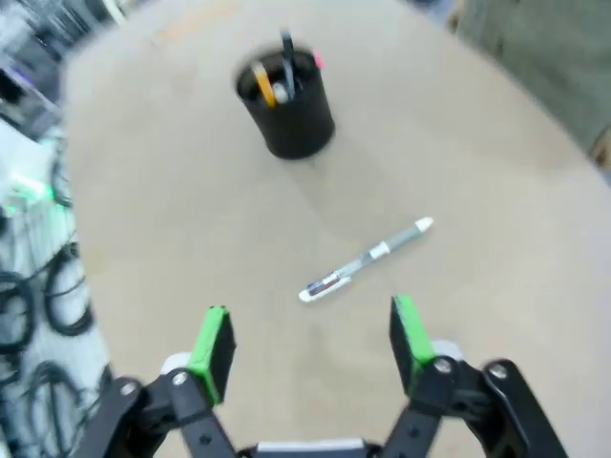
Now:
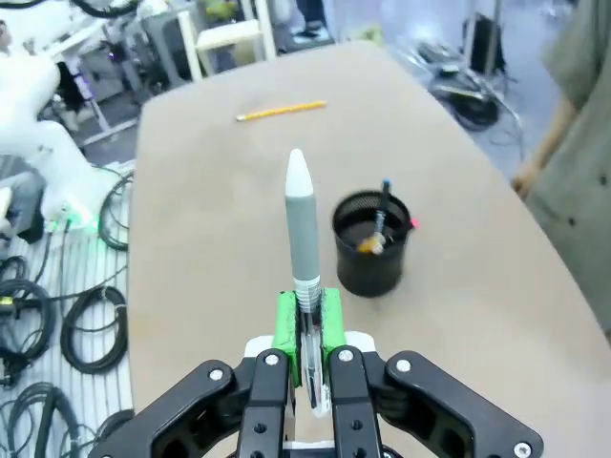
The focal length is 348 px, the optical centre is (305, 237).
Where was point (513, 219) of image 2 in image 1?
[452, 53]
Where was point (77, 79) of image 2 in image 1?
[13, 75]
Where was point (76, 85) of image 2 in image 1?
[13, 80]
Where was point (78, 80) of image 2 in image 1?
[15, 76]
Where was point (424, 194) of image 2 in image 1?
[347, 47]
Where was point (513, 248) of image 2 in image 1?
[457, 79]
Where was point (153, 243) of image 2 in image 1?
[90, 180]
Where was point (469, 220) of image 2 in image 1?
[402, 61]
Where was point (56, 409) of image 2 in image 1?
[59, 384]
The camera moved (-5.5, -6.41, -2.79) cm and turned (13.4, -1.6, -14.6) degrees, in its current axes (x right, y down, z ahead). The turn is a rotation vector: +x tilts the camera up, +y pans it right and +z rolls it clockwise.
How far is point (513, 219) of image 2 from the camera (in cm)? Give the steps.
Match in image 1: (452, 53)
Lens distortion: too large to triangulate
Depth by eye ≈ 43.4 cm
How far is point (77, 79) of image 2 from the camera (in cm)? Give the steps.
Match in image 1: (13, 75)
Lens distortion: too large to triangulate
Depth by eye ≈ 181.5 cm
